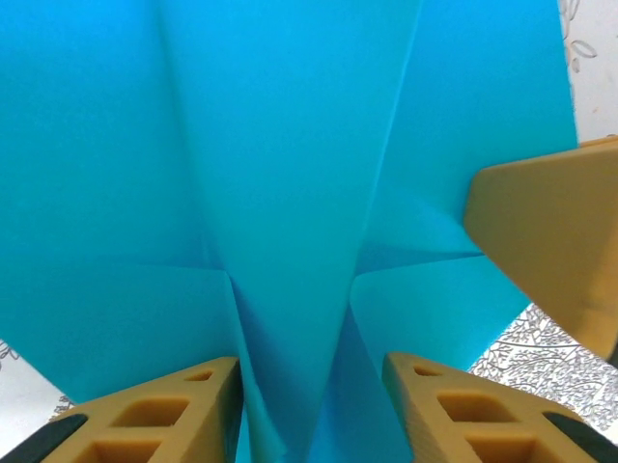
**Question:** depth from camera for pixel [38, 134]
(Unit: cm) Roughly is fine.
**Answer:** 7 cm

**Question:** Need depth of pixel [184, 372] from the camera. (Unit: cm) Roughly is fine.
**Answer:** 8 cm

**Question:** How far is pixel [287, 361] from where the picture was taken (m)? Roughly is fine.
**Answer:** 0.09 m

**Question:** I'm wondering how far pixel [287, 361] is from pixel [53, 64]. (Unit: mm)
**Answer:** 78 mm

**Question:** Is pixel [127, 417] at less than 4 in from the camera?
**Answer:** yes

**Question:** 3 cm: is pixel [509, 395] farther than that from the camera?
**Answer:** yes

